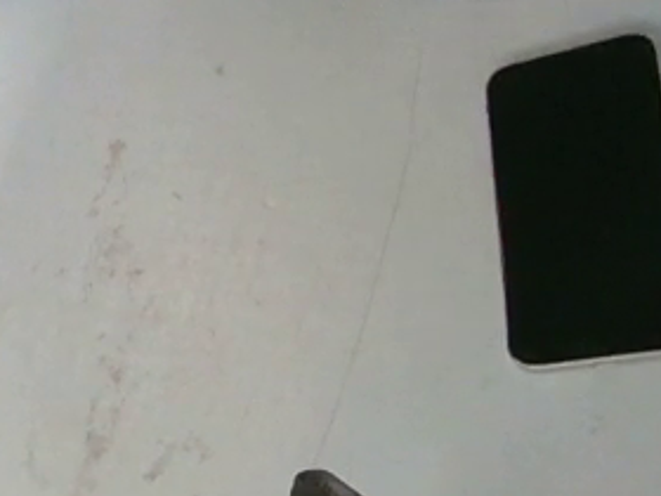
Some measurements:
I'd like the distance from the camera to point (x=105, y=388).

50.2cm

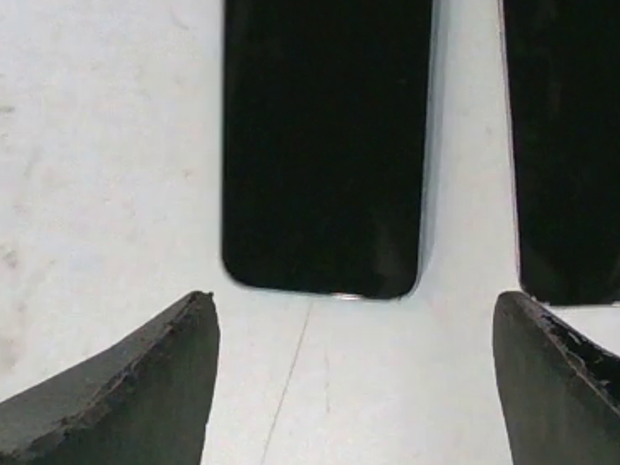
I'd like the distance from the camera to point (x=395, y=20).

22.7cm

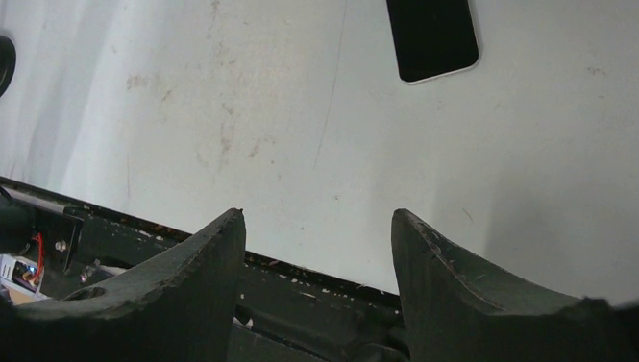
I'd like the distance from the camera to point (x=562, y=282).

31.1cm

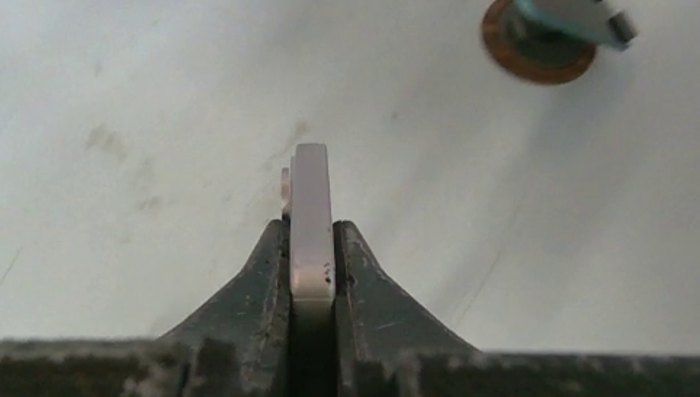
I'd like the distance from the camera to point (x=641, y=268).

44.0cm

